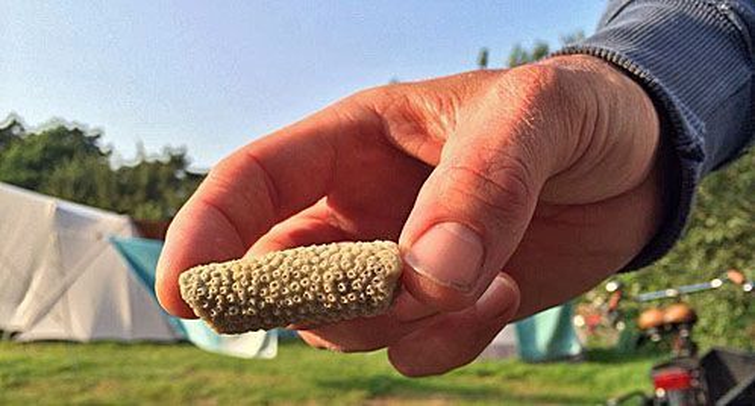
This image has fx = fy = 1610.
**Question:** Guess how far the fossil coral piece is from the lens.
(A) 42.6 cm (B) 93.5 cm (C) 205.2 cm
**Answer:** A

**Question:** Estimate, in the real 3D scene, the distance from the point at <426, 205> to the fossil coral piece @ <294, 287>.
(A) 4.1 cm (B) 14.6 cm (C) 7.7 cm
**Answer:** A

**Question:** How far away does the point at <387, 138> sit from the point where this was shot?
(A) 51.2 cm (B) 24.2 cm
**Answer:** A

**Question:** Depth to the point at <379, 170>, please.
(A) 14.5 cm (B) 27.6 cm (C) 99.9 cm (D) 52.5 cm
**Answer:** D

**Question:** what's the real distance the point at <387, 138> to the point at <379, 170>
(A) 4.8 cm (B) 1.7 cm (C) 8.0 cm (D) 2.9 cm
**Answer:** B

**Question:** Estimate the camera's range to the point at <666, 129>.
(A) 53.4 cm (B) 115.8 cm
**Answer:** A

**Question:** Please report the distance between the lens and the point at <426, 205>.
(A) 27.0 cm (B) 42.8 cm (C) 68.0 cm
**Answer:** B

